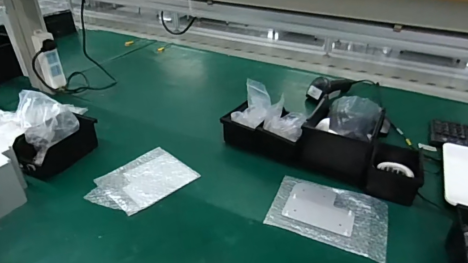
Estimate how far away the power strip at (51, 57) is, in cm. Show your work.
Opposite edges: (37, 29), (55, 88)
Real size ~ 19.7 cm
Size in pixels = sqrt((55 - 37)**2 + (88 - 29)**2) = 62 px
Focal length ~ 330 px
Depth = focal length * real size / size in pixels = 330 * 19.7 / 62 = 104.9 cm
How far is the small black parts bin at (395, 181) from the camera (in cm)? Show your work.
Opposite edges: (368, 167), (424, 183)
Real size ~ 12.7 cm
Size in pixels = sqrt((424 - 368)**2 + (183 - 167)**2) = 58 px
Depth = focal length * real size / size in pixels = 330 * 12.7 / 58 = 72.3 cm
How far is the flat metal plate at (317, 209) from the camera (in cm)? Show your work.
Opposite edges: (288, 197), (354, 218)
Real size ~ 14.3 cm
Size in pixels = sqrt((354 - 288)**2 + (218 - 197)**2) = 69 px
Depth = focal length * real size / size in pixels = 330 * 14.3 / 69 = 68.4 cm
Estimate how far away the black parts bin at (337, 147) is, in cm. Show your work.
Opposite edges: (380, 108), (356, 186)
Real size ~ 19.4 cm
Size in pixels = sqrt((380 - 356)**2 + (186 - 108)**2) = 82 px
Depth = focal length * real size / size in pixels = 330 * 19.4 / 82 = 78.1 cm
